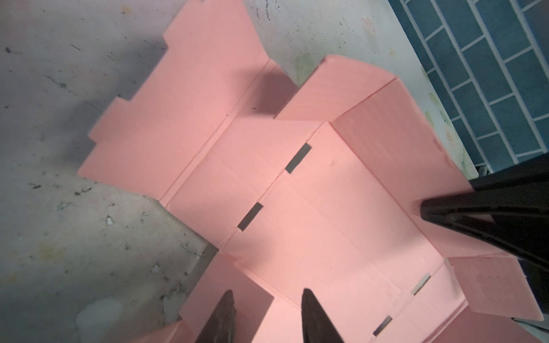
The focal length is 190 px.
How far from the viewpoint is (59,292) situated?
3.68 inches

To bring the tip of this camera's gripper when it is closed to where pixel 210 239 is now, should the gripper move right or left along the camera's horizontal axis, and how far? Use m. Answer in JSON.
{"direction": "left", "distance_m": 0.035}

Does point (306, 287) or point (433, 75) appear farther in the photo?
point (433, 75)

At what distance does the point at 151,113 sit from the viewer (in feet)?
0.286

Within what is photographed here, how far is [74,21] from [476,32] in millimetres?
657

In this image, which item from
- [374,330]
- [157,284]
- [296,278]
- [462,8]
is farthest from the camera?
[462,8]

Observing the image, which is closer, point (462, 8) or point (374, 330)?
point (374, 330)

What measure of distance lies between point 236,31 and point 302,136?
0.200 ft

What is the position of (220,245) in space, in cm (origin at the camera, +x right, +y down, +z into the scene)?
(-2.9, 3.5, 12.3)

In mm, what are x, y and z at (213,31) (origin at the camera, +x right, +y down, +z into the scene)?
(-23, -63, 83)

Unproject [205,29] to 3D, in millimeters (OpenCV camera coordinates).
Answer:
(-26, -62, 81)

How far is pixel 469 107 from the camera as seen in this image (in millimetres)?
458

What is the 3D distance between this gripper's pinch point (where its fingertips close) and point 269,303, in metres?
0.004

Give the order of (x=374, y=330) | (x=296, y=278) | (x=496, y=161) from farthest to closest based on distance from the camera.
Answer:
1. (x=496, y=161)
2. (x=374, y=330)
3. (x=296, y=278)

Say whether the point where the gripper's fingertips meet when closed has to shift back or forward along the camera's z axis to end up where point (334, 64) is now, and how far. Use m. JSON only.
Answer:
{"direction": "back", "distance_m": 0.023}

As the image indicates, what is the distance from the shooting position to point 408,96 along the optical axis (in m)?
0.090

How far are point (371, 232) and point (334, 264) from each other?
0.036 meters

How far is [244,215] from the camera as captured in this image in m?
0.123

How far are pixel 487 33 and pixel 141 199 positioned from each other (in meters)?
0.665

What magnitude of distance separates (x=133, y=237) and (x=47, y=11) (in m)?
0.140

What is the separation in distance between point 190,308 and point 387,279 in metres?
0.150

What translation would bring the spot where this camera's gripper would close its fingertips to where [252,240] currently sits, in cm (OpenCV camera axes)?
(-0.9, -1.8, 3.2)

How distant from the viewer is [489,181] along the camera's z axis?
0.105 metres

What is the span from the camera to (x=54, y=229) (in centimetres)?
9.8

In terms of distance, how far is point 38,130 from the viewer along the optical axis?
0.341 ft

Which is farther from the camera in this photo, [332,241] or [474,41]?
[474,41]

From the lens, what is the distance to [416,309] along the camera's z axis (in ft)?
0.553
